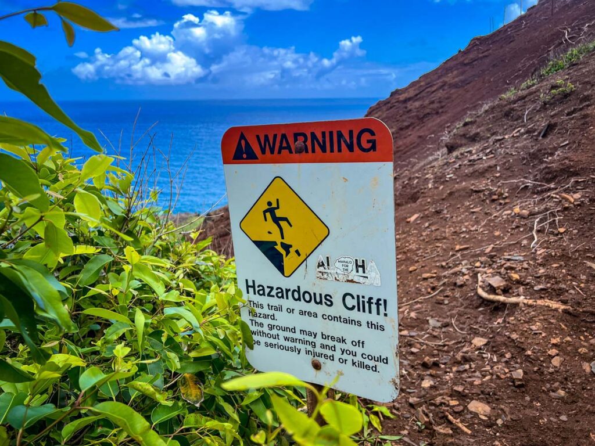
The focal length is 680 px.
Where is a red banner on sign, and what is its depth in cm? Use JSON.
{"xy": [309, 143], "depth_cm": 127.0}
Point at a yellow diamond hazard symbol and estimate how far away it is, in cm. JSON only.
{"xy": [283, 226], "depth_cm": 133.1}
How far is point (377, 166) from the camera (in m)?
1.208
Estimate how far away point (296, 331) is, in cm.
135.3
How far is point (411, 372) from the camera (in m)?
1.846
